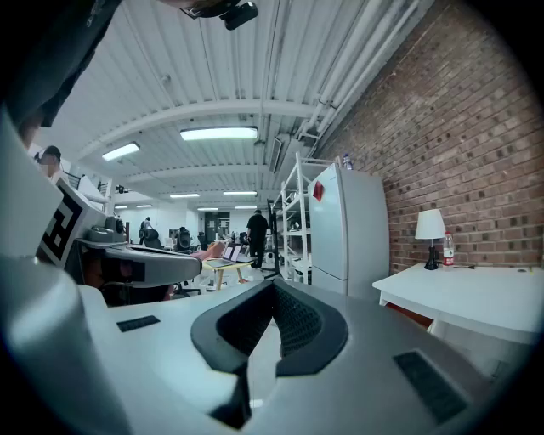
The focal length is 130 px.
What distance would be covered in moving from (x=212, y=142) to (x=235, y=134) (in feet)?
3.064

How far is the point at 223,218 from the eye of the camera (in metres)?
4.362

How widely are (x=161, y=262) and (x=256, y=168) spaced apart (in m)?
3.472

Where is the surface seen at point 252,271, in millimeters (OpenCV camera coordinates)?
(-475, 1303, 2920)

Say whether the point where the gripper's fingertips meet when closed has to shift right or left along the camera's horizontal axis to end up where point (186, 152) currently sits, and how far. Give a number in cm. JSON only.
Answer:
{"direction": "left", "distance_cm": 193.5}

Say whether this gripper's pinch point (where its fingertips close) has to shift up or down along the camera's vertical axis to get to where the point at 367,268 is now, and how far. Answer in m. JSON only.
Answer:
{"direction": "down", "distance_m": 0.338}

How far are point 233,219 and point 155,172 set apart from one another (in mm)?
2843

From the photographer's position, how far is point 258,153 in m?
2.678

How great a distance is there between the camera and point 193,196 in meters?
4.199

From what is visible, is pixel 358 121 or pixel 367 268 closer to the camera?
pixel 367 268

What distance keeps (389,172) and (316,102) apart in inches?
58.27

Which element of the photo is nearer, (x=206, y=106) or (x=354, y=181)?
(x=354, y=181)

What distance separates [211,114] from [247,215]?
10.710 ft

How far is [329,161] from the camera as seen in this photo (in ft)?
4.967

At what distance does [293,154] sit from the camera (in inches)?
92.30

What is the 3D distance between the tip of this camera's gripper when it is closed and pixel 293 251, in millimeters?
2165

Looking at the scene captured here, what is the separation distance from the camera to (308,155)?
2295 millimetres

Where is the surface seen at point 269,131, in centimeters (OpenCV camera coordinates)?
(-6.7, -154.9, 206.9)

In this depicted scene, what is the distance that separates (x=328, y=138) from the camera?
5.928 feet

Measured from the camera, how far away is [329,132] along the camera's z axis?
5.667 feet

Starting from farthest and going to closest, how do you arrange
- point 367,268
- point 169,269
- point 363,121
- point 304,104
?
1. point 304,104
2. point 363,121
3. point 367,268
4. point 169,269

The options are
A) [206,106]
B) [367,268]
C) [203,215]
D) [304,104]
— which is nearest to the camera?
[367,268]

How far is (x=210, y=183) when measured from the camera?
12.863ft

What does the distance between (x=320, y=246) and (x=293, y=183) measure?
4.233 ft

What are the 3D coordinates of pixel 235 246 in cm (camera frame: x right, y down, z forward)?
(-39.1, 31.7, 131.8)

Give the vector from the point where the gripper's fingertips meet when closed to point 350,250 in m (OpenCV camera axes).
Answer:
(0.542, 0.176, 0.686)

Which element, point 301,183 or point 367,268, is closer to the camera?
point 367,268
